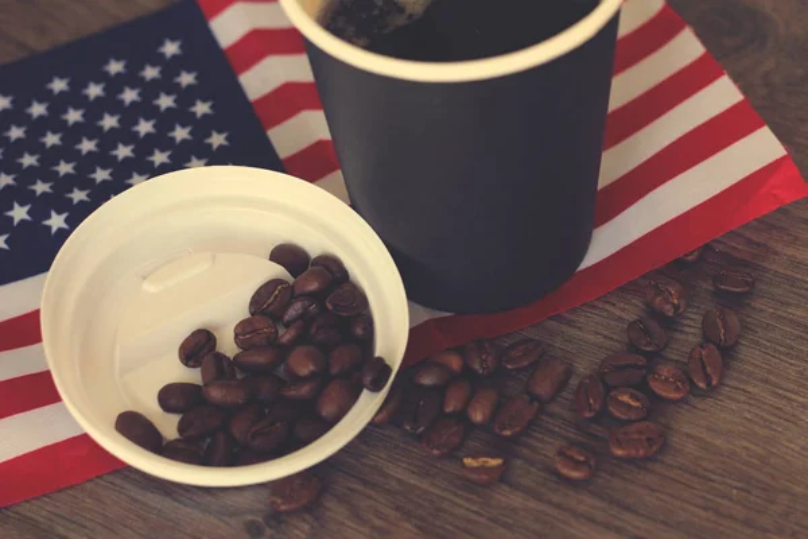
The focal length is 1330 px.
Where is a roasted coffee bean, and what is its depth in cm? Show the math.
Pixel: (637, 439)
Edge pixels: (609, 445), (667, 435)
Size in the image = sqrt((667 - 609)^2 + (445 - 435)^2) = 59 px
Physical size ≈ 1.2 cm
Distance = focal length * physical size / size in the image = 1330 * 1.2 / 59 = 27.1 cm
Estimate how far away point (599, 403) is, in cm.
27.8
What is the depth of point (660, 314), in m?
0.292
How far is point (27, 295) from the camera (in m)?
0.315
